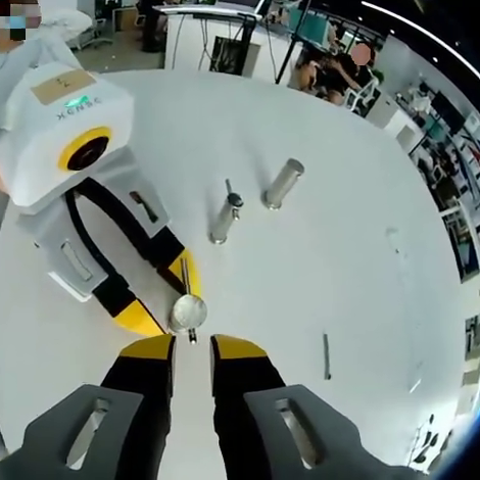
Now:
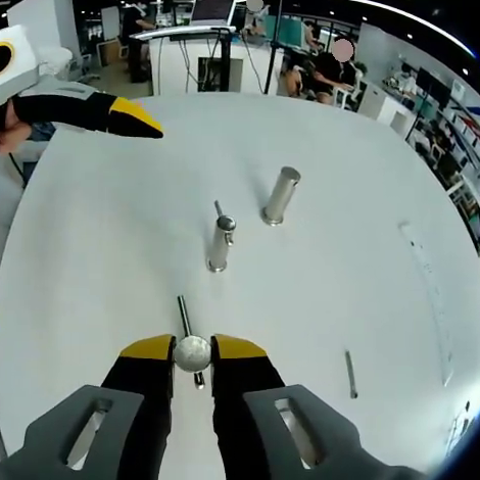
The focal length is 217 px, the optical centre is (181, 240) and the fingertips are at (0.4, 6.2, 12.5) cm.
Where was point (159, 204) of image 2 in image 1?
[168, 173]
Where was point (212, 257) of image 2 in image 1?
[214, 230]
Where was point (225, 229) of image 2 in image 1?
[234, 205]
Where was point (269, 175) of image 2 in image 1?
[273, 163]
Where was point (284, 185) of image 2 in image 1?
[288, 175]
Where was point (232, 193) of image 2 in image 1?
[237, 173]
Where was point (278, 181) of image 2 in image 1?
[282, 170]
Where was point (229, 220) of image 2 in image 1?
[238, 197]
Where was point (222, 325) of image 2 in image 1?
[217, 292]
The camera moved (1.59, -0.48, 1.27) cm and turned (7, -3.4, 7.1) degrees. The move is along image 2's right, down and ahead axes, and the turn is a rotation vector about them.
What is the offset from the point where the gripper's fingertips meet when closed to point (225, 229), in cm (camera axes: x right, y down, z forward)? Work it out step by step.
Same point in image 1: (234, 205)
Lens distortion: small
Corrected for the turn = (234, 205) rotated by (-7, 3.4, -7.1) degrees = (244, 224)
Disparity in x = 244 - 225 = 19 px
Pixels from centre = 244 - 181 = 63 px
Depth = (focal length × move right - pixels from centre × move ahead) / disparity = (217 × 1.59 - 63 × 1.27) / 19 = (345.03 - 80.01) / 19 = 265.02 / 19 = 13.9 cm
Right of the camera = (x - centre x) × depth / focal length = (225 - 181) × 13.9 / 217 = 2.8 cm
Down from the camera = (y - centre y) × depth / focal length = (229 - 240) × 13.9 / 217 = -0.7 cm
Offset = (right, down, depth) - fingertips = (2.8, -0.7, 13.9) - (0.4, 6.2, 12.5) = (2.4, -6.9, 1.4) cm
Between the fingers? no
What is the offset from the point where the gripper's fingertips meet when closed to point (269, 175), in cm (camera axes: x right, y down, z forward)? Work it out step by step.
Same point in image 1: (273, 163)
Lens distortion: too large to triangulate
Depth by eye ≈ 25.9 cm
Right of the camera ≈ 11.4 cm
Down from the camera ≈ -8.5 cm
Offset = (right, down, depth) - fingertips = (11.4, -8.5, 25.9) - (0.4, 6.2, 12.5) = (11.0, -14.7, 13.4) cm
Between the fingers? no
